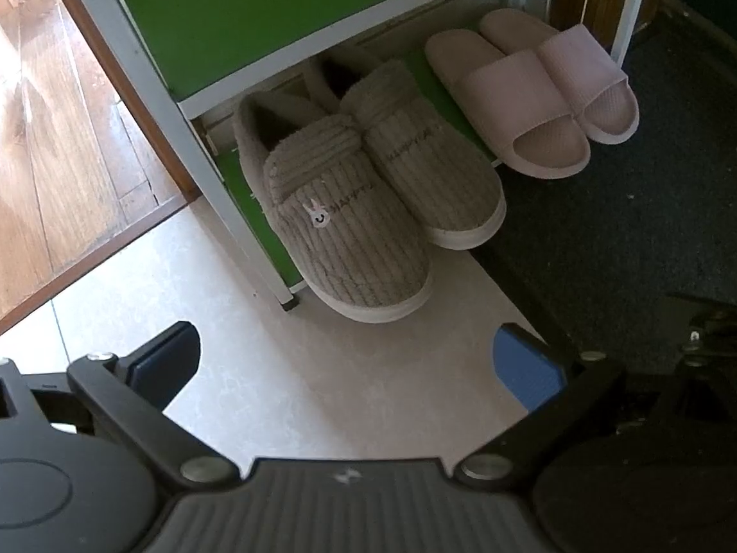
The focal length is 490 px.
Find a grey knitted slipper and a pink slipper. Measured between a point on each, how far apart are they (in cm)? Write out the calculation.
Grey knitted slipper: at (354, 242), depth ~ 39.1 cm
Pink slipper: at (603, 103), depth ~ 48.9 cm
Gap across the image ~ 32.5 cm
Depth gap = 48.9 - 39.1 = 9.8 cm
Straight-line distance = sqrt(gap across the image**2 + depth gap**2) = sqrt(32.5**2 + 9.8**2) = 33.9 cm
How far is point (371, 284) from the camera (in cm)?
39.1
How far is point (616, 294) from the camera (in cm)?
43.6
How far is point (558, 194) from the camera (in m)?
0.50
